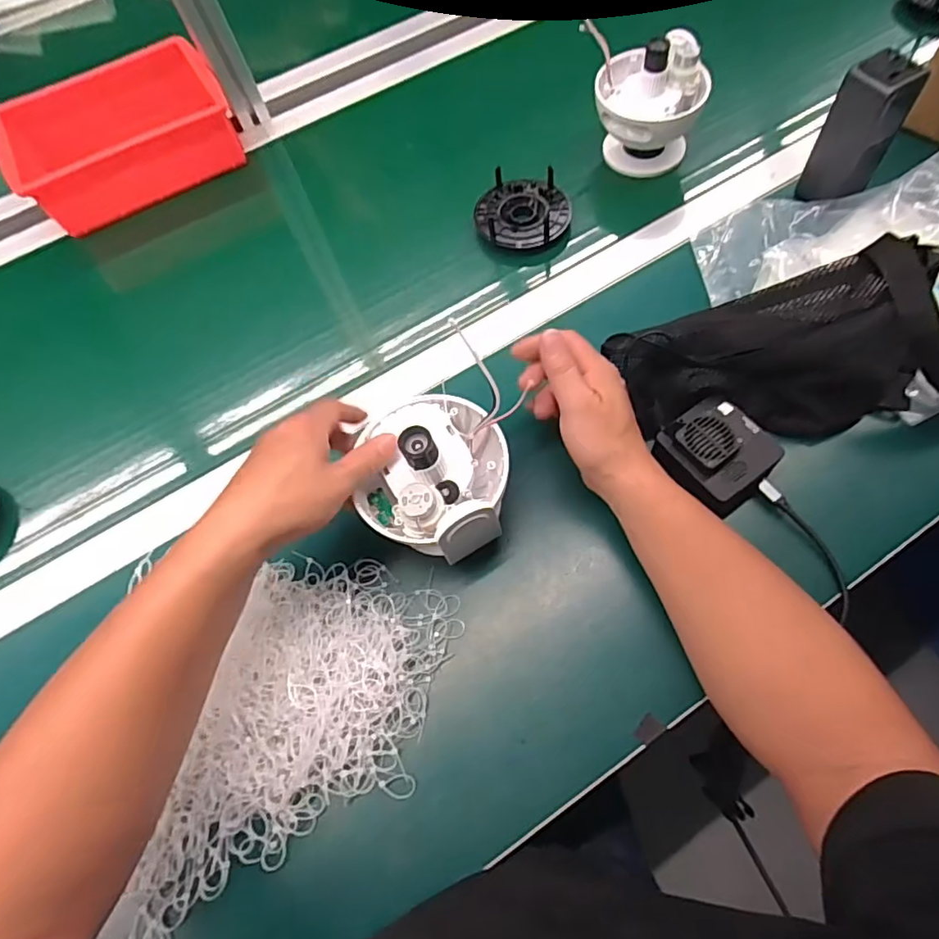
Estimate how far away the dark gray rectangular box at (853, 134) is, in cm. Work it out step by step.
Edge pixels: (895, 49), (810, 201)
Actual size ≈ 16.3 cm
Size in pixels = √((895 − 810)² + (201 − 49)²) = 174 px
Focal length ≈ 560 px
Depth = focal length × actual size / size in pixels = 560 × 16.3 / 174 = 52.5 cm
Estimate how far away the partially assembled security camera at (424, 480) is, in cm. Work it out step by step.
Edge pixels: (449, 394), (449, 564)
Actual size ≈ 12.5 cm
Size in pixels = 564 − 394 = 170 px
Depth = focal length × actual size / size in pixels = 560 × 12.5 / 170 = 41.2 cm
